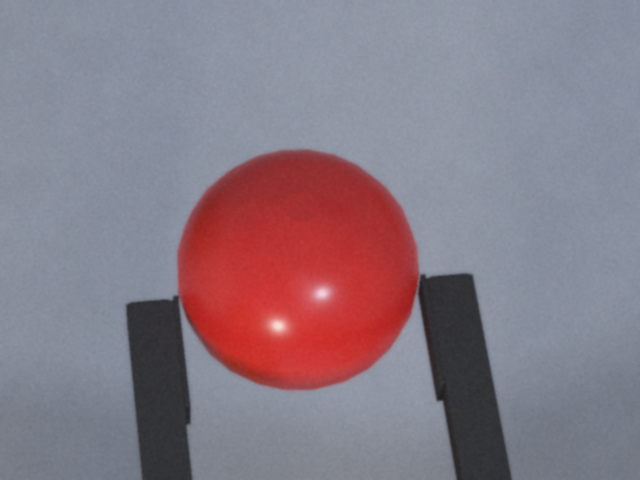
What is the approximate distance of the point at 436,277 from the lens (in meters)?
0.713

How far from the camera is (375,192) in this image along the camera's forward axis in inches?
27.49

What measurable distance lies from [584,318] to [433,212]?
11.7 cm

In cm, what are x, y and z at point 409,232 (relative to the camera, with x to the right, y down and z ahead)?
(2.6, -0.2, 70.4)

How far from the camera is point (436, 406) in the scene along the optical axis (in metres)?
1.550

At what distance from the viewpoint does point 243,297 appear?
68.2cm

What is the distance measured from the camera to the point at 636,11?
1.596 metres

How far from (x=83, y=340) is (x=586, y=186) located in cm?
33.5

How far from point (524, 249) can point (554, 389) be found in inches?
3.59

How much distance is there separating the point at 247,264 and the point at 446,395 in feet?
0.223

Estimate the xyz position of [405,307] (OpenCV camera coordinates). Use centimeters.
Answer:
(2.4, 1.9, 70.0)

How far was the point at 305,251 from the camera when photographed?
0.680m

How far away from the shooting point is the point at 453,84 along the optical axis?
62.50 inches

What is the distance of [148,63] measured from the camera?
159.0cm

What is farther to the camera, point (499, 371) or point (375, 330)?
point (499, 371)

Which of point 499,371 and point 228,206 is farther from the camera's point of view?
point 499,371

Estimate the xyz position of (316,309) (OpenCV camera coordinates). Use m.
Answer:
(-0.001, 0.019, 0.680)

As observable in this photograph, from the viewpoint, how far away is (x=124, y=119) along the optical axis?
158.4cm

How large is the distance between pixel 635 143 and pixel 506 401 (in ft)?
0.612

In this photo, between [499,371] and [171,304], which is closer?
[171,304]
